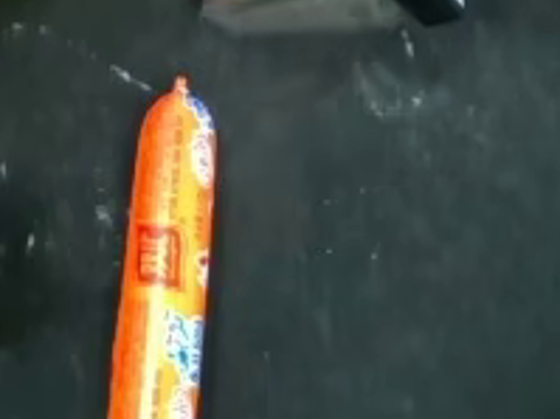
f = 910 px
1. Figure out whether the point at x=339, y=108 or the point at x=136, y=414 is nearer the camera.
point at x=136, y=414
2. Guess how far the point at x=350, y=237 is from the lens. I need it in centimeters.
36.1
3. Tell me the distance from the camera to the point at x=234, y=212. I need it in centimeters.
34.9
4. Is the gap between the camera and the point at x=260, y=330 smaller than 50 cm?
Yes
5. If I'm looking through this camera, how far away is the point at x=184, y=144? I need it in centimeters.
32.0
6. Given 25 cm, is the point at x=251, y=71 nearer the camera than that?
No
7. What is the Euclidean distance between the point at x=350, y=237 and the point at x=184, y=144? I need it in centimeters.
8.1
